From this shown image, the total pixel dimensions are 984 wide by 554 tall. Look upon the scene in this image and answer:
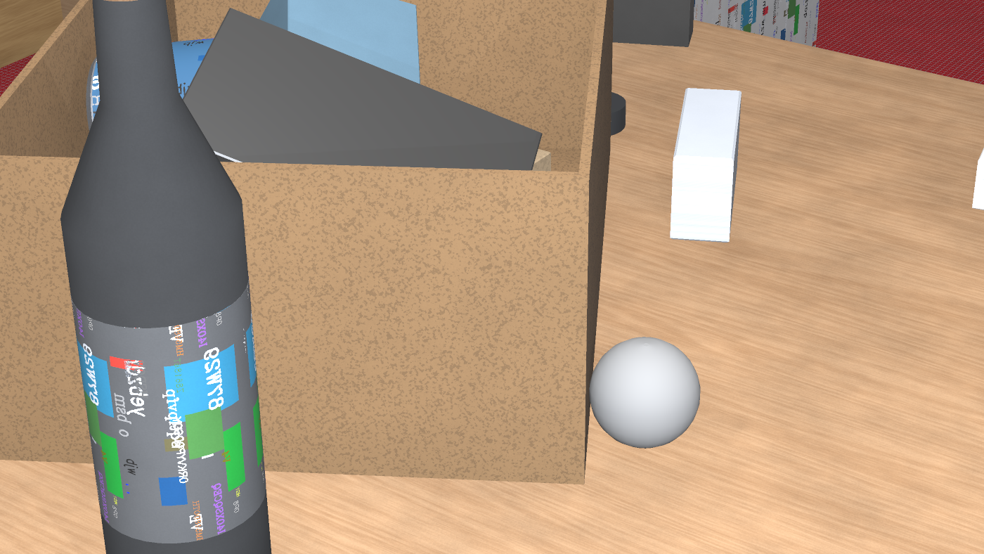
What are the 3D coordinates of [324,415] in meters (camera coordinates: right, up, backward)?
(-0.083, -0.069, -0.916)

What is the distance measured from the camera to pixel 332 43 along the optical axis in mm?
1110

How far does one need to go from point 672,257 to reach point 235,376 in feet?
1.33

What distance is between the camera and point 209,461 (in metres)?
0.80

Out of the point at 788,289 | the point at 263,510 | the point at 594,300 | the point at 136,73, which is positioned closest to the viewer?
the point at 136,73

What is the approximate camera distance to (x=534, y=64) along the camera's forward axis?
124.1cm

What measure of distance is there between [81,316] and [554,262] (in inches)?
8.71

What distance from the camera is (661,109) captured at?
1.33m

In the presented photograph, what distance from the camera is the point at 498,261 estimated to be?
0.87 metres

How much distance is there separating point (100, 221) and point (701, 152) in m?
0.48

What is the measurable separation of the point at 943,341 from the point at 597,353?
19.6 centimetres

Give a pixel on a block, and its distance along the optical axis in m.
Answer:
(706, 165), 1.126 m

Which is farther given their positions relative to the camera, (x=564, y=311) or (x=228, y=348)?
(x=564, y=311)

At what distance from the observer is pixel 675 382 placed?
920 millimetres

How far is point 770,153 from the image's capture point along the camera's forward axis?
1265mm

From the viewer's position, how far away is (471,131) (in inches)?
37.32

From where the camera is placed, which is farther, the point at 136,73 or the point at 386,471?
the point at 386,471

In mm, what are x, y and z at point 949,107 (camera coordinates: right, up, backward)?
(331, 123, -1332)
